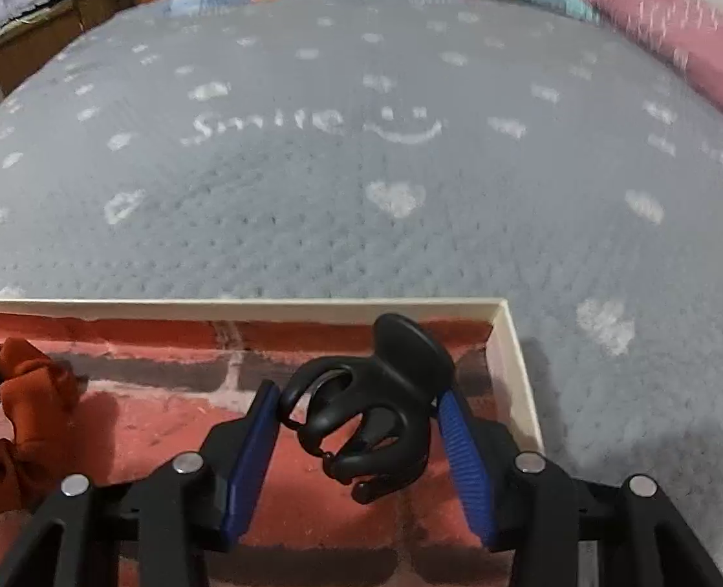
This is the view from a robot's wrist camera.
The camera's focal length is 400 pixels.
Of the two, the surface at (461, 288) and the surface at (125, 572), which one is farther back? Reply in plain English. Between the surface at (461, 288) and the surface at (125, 572), the one lying at greater depth is the surface at (461, 288).
hey which is further back, the surface at (482, 576) or the surface at (143, 398)
Reply in plain English. Looking at the surface at (482, 576) and the surface at (143, 398), the one further back is the surface at (143, 398).
Compared with the surface at (37, 198), is the surface at (162, 375) closer to the camera? Yes.
Where along the depth axis is the surface at (615, 366), counting from the camera? (in metres) Reply in plain English. The surface at (615, 366) appears at a camera distance of 0.173 m.
The surface at (615, 366) to the surface at (162, 375), how far? (in metres) Reply in plain English. From the surface at (615, 366) to the surface at (162, 375) it is 0.225 m.
Using depth, how far is the surface at (37, 198) from the surface at (482, 576)? (in metres) Reply in plain English. The segment joining the surface at (37, 198) and the surface at (482, 576) has a length of 0.438 m.
